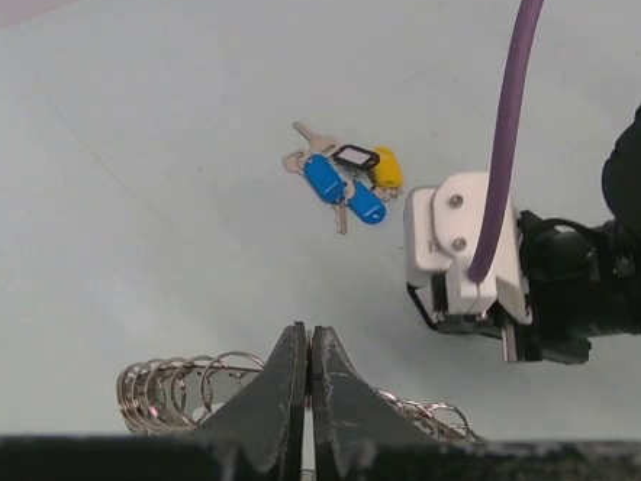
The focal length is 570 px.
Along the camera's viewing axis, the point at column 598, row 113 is 54.1 centimetres out.
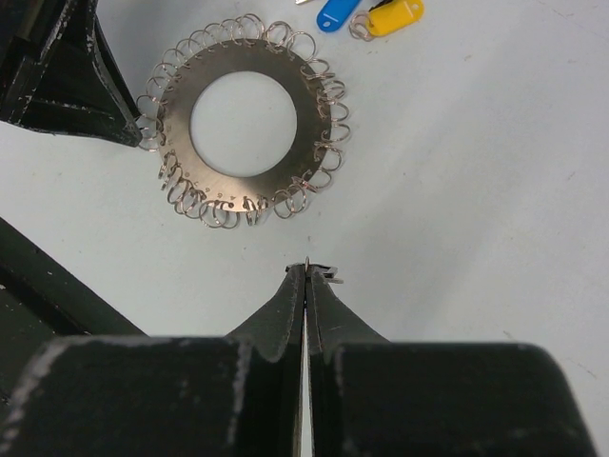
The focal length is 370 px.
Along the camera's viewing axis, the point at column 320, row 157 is 28.8 centimetres out.
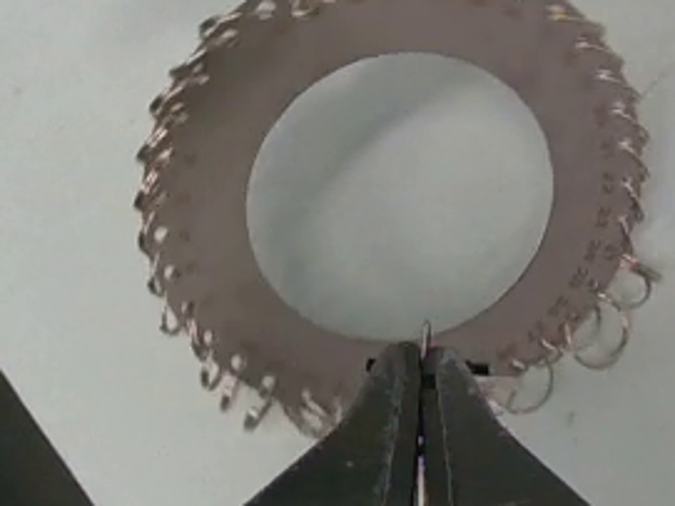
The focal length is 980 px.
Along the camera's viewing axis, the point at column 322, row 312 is 31.1 centimetres out.
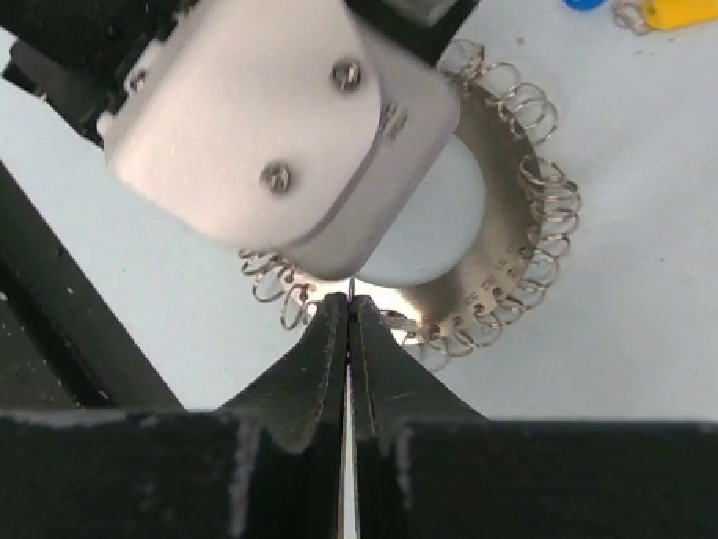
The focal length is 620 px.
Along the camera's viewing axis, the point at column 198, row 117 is 9.5 centimetres out.
